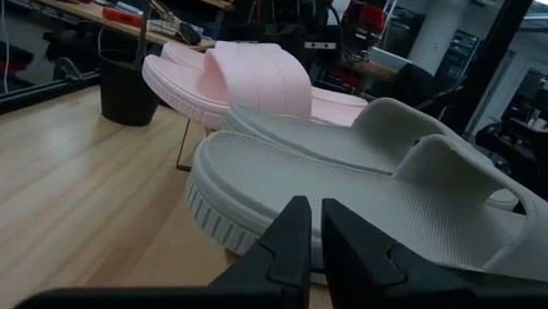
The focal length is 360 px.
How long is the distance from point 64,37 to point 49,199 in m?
2.705

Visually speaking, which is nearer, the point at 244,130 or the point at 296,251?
the point at 296,251

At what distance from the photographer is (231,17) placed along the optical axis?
198.21 inches

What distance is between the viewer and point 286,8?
59.1cm

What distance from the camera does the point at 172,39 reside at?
82.10 inches

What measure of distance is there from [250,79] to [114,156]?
0.297m

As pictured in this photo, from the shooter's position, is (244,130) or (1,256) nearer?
(244,130)

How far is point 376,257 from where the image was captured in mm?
68

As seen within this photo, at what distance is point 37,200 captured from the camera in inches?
14.69

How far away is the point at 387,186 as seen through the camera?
21.5cm

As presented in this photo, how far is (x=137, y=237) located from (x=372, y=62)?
8.054ft

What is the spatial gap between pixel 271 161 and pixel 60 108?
0.523m

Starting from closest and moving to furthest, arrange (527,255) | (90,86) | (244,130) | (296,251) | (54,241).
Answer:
(296,251), (527,255), (244,130), (54,241), (90,86)

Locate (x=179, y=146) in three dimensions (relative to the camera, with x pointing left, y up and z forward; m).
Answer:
(0.158, 0.014, 0.606)

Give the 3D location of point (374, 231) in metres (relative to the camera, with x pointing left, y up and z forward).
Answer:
(-0.023, -0.017, 0.080)

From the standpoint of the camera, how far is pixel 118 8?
2396 mm

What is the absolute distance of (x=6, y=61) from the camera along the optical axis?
241.1cm

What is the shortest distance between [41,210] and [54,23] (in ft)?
10.077

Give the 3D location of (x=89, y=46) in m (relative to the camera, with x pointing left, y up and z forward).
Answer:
(1.294, 0.758, 2.542)

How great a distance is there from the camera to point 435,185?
21.4 centimetres

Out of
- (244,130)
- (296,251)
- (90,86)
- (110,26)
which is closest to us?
(296,251)

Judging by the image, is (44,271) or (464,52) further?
(464,52)

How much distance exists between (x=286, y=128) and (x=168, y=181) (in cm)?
28.5
